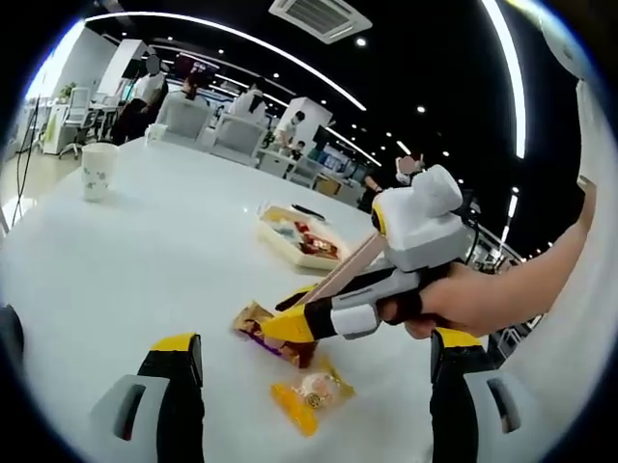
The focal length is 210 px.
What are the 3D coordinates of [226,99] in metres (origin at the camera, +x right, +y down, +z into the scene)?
(-2.571, -4.156, 4.670)

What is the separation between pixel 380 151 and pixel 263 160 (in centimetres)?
381.3

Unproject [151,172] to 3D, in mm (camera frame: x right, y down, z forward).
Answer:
(-396, -164, 366)

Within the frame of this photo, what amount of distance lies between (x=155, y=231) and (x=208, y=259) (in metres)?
0.09

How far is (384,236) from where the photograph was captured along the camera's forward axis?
162 millimetres

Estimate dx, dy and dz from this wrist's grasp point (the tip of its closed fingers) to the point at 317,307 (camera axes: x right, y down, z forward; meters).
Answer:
(0.006, 0.001, 0.024)

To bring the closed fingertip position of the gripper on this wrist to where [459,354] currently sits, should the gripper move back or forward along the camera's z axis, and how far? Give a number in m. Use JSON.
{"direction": "back", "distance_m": 0.060}

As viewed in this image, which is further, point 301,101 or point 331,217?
point 301,101

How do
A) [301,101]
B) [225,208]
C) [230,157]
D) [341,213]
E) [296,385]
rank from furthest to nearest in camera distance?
[301,101] > [230,157] > [341,213] > [225,208] > [296,385]

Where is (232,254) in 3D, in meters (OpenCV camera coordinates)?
(-0.117, 0.022, 0.281)

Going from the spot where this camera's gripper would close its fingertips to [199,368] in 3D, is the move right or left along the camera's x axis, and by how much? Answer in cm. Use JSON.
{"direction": "left", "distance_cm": 5.5}

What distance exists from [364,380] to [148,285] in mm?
252

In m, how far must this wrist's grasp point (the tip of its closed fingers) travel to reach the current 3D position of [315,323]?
0.02

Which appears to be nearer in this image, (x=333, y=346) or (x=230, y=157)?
(x=333, y=346)

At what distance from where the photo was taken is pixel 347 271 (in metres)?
0.17

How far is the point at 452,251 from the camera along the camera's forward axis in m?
0.13

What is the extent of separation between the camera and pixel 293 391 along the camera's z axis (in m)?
0.13

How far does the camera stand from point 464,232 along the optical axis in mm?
129

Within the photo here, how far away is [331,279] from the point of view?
0.552 feet

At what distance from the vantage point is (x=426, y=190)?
0.13 m

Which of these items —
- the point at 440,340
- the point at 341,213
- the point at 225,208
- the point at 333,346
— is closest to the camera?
the point at 440,340

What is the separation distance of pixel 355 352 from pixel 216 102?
672.9 centimetres

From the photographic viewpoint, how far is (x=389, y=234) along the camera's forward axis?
0.15 metres

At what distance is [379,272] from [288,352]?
0.11 m

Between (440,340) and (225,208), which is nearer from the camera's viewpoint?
(440,340)

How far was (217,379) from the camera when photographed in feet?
0.40

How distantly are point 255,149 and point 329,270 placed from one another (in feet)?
5.37
